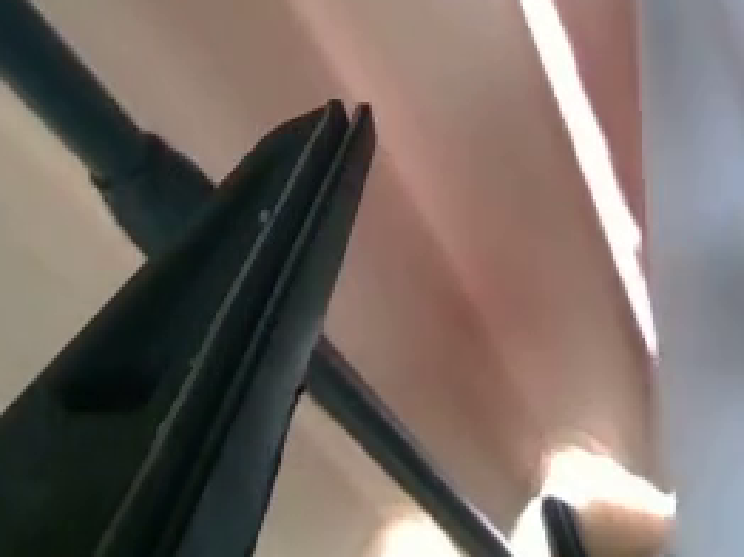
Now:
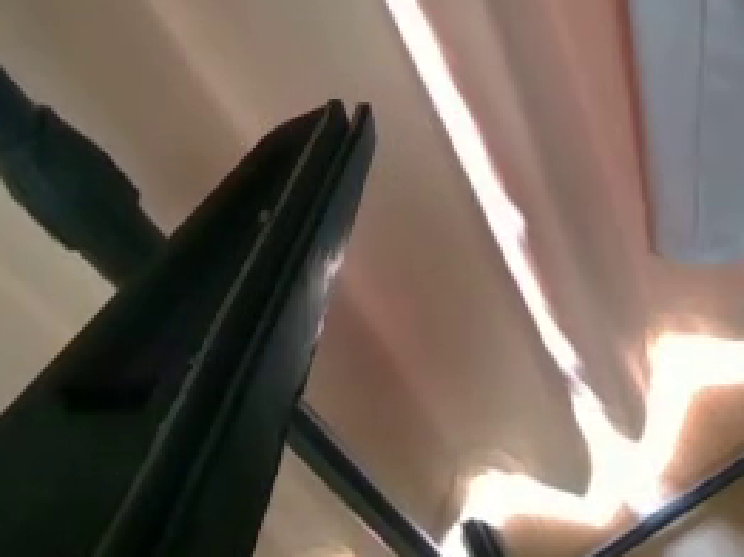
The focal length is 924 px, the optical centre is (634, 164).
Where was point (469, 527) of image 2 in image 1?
[549, 505]
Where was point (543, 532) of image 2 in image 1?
[622, 520]
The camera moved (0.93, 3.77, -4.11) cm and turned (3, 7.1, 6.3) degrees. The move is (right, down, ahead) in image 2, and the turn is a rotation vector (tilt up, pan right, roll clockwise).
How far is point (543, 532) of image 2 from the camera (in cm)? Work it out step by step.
In image 1: (622, 520)
Lens distortion: small
With the camera's turn undone = (622, 520) rotated by (-3, -7.1, -6.3) degrees = (549, 585)
Shift in y = 585 − 532 = 53 px
Pixels from centre = 585 − 164 = 421 px
Depth = (focal length × move down − pixels from centre × move ahead) ÷ shift = (924 × 3.77 − 421 × (-4.11)) ÷ 53 = (3483.48 − (-1730.31)) ÷ 53 = 5213.79 ÷ 53 = 98.4 cm
